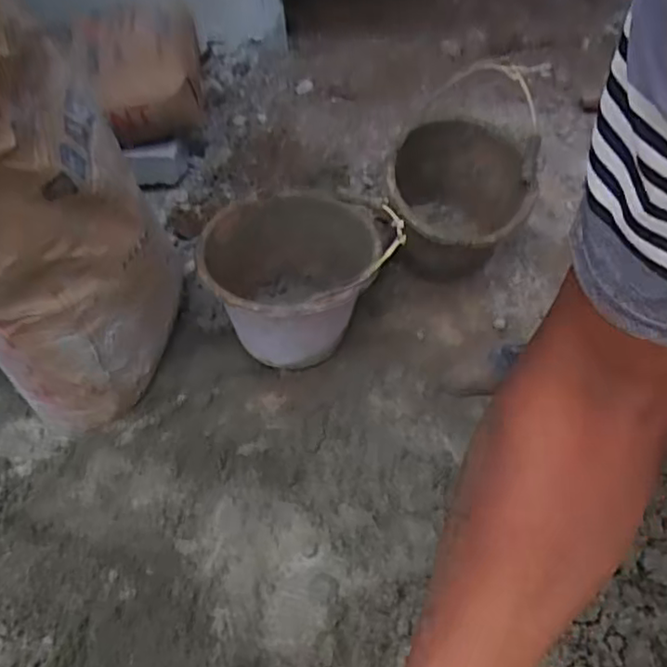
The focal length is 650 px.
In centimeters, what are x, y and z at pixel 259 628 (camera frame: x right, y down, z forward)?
(-9.8, 39.3, 87.1)

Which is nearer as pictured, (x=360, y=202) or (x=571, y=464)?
(x=571, y=464)

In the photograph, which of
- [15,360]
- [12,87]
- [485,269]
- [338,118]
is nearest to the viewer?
[12,87]

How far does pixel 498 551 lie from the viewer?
1.043ft

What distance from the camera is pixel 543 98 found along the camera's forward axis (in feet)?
5.061

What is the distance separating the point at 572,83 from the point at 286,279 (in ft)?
3.196

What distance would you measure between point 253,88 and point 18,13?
91.4 centimetres

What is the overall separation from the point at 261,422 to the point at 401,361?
0.253 m

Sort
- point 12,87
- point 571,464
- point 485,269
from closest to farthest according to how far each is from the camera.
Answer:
point 571,464 < point 12,87 < point 485,269

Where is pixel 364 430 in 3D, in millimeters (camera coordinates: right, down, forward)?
(51, 160, 1076)

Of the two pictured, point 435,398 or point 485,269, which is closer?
point 435,398

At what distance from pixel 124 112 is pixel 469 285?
75.3cm

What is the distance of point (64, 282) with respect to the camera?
78.9cm

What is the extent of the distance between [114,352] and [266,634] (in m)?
0.434

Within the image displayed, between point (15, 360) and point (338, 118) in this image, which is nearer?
point (15, 360)

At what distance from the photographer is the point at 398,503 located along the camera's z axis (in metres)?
0.973

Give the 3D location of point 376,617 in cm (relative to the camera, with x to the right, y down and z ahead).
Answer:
(5.7, 37.6, 86.6)

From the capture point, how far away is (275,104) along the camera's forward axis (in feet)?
5.073

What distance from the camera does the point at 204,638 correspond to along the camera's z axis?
0.844m

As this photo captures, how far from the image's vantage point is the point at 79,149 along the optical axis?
2.458 ft

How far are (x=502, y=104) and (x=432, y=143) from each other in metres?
0.418

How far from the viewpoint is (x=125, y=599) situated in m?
0.839

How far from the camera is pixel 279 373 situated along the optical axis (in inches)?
43.64
